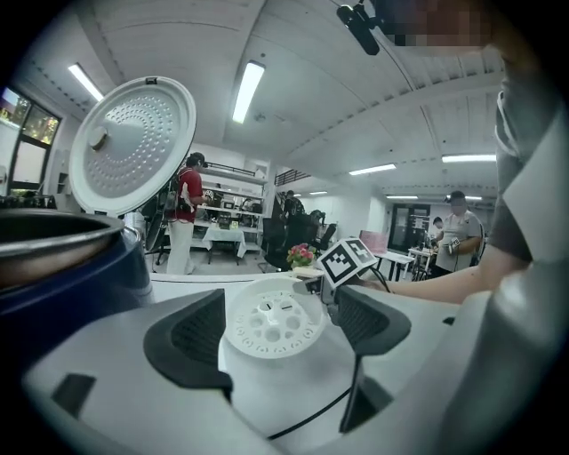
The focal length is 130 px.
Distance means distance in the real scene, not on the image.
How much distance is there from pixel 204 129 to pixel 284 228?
2932 millimetres

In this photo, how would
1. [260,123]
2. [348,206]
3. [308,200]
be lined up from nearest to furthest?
[260,123], [348,206], [308,200]

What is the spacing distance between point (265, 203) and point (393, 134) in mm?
3260

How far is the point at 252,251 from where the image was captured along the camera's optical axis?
3.45 metres

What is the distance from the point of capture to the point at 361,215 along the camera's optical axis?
4.66 meters

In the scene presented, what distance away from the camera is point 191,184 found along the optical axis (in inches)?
48.54

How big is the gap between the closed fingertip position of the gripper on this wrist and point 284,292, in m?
0.26

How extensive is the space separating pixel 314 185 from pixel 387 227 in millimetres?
3743

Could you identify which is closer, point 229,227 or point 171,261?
point 171,261

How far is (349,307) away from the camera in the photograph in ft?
0.23

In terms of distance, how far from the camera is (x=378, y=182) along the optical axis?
14.054 ft

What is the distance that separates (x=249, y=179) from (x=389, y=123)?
10.489 feet

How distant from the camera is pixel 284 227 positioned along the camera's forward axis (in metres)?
2.77

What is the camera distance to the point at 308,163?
3970 mm

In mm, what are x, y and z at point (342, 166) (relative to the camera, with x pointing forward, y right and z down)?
(3768, 1855, -1812)

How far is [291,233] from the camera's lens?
2.23 metres

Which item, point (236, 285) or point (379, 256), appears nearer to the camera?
point (236, 285)

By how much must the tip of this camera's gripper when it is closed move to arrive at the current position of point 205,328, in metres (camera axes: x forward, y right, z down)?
(-0.053, -0.050, 0.004)

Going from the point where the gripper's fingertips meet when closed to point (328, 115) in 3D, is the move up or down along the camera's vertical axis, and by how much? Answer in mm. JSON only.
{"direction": "up", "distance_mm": 1957}

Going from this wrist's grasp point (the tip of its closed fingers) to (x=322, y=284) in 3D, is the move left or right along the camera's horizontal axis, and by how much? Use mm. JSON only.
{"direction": "right", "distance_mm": 68}

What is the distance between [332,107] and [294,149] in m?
1.77

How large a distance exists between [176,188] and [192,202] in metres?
0.25

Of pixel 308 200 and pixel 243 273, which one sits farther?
pixel 308 200

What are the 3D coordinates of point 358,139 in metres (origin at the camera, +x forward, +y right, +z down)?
(2.303, 1.585, -1.799)

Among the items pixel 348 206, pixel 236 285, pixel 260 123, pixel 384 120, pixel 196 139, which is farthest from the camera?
pixel 348 206

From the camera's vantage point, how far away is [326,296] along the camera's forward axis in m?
0.23

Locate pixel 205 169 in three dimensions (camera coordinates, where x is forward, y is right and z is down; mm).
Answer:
(2615, -1710, -1237)
